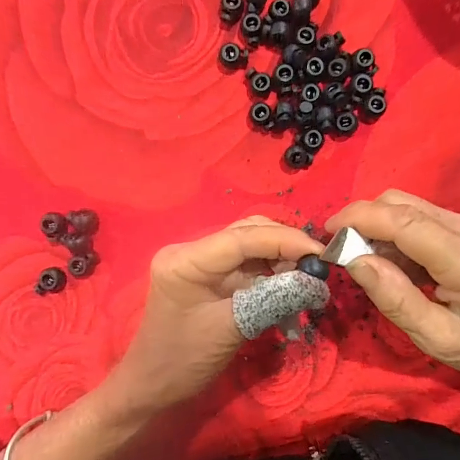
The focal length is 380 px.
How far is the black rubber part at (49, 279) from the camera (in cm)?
25.2
